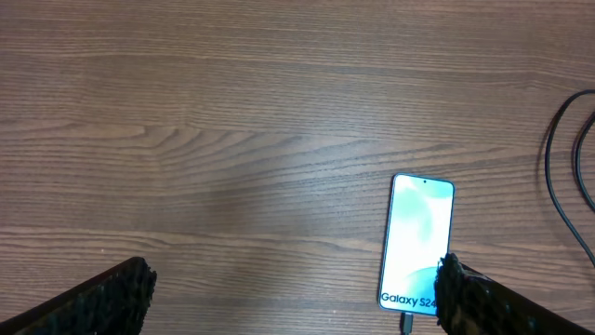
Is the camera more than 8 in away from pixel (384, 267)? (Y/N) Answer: Y.
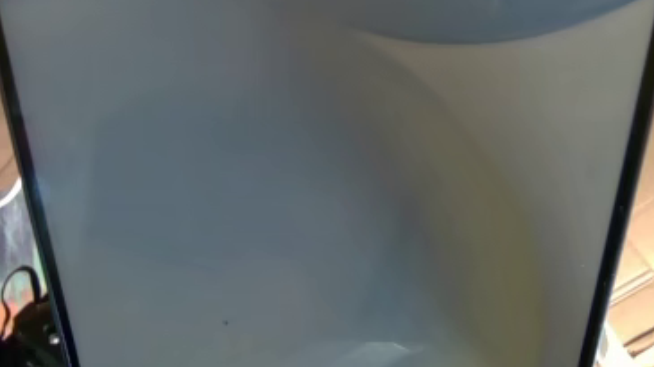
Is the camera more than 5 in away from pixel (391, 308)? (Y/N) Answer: N.
